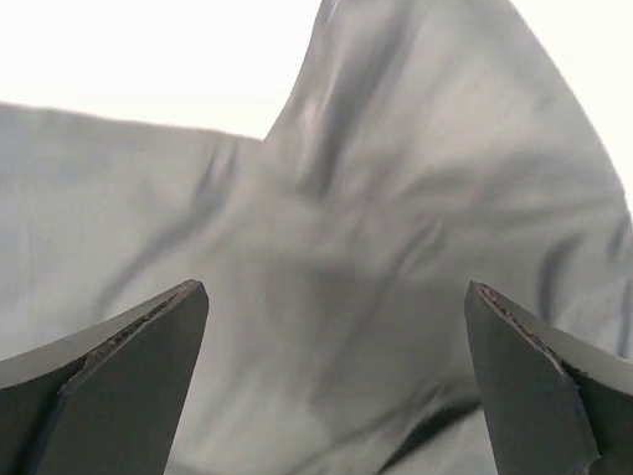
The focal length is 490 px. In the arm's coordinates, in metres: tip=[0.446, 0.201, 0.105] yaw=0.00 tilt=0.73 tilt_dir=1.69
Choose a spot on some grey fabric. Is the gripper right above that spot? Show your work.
Grey fabric: pixel (431, 159)
Spot straight below the gripper: (361, 244)
Error right in the picture ≈ 0.033 m
Error up in the picture ≈ 0.041 m
Picture right, in the arm's axes = (cos(yaw), sin(yaw)) = (cos(0.00), sin(0.00)) = (1.000, 0.000)
Picture up, in the arm's axes = (-sin(yaw), cos(yaw)) = (0.000, 1.000)
Move = error right * picture right + error up * picture up = 0.033 * (1.000, 0.000) + 0.041 * (0.000, 1.000) = (0.033, 0.041) m
New position = tip + move = (0.446, 0.201) + (0.033, 0.041) = (0.479, 0.242) m
Length of the move = sqrt(0.033^2 + 0.041^2) = 0.053 m
Lined up (within 0.02 m)? 0.053 >= 0.02, so no
